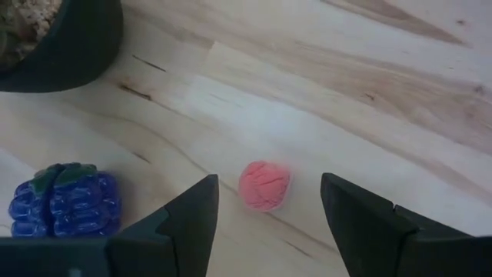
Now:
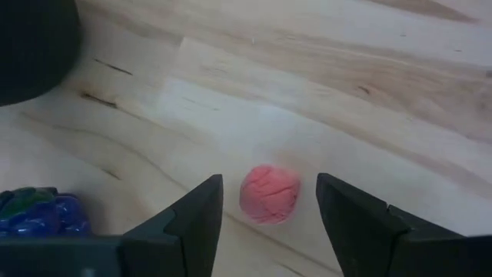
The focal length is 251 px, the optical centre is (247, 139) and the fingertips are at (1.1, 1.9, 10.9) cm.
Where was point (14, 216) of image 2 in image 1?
[67, 184]
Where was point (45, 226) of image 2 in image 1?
[90, 195]
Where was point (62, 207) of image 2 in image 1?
[102, 182]
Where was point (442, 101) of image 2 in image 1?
[436, 111]
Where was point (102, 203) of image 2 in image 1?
[133, 181]
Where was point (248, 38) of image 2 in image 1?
[270, 46]
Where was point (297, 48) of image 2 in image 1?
[311, 57]
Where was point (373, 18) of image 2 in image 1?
[380, 35]
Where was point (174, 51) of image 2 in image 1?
[204, 53]
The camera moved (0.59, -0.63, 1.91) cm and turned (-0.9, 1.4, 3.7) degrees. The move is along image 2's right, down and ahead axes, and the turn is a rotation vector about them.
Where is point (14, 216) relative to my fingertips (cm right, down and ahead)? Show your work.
In image 1: (67, 184)
Lens distortion: small
With the camera's turn undone = (67, 184) rotated by (0.9, -1.4, -3.7) degrees = (61, 193)
Parallax in x = 61 - 14 = 47 px
Pixels from centre = 61 - 247 = -186 px
Depth = (focal length * move right - pixels from centre * move ahead) / parallax = (251 * 0.59 - (-186) * 1.91) / 47 = (148.09 - (-355.26)) / 47 = 503.35 / 47 = 10.7 cm
Right of the camera ~ -10.1 cm
Down from the camera ~ 3.3 cm
From the fingertips = (right, down, depth) - fingertips = (-10.1, 3.3, 10.7) - (1.1, 1.9, 10.9) = (-11.2, 1.4, -0.2) cm
Would closing now pinch that exact spot? no
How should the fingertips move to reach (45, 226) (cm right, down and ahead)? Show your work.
In image 1: (90, 195)
Lens distortion: small
With the camera's turn undone = (90, 195) rotated by (0.9, -1.4, -3.7) degrees = (86, 202)
Parallax in x = 86 - 45 = 41 px
Pixels from centre = 86 - 247 = -161 px
Depth = (focal length * move right - pixels from centre * move ahead) / parallax = (251 * 0.59 - (-161) * 1.91) / 41 = (148.09 - (-307.51)) / 41 = 455.6 / 41 = 11.1 cm
Right of the camera = (x - centre x) * depth / focal length = (45 - 247) * 11.1 / 251 = -8.9 cm
Down from the camera = (y - centre y) * depth / focal length = (226 - 139) * 11.1 / 251 = 3.8 cm
From the fingertips = (right, down, depth) - fingertips = (-8.9, 3.8, 11.1) - (1.1, 1.9, 10.9) = (-10.0, 1.9, 0.2) cm
Would closing now pinch that exact spot? no
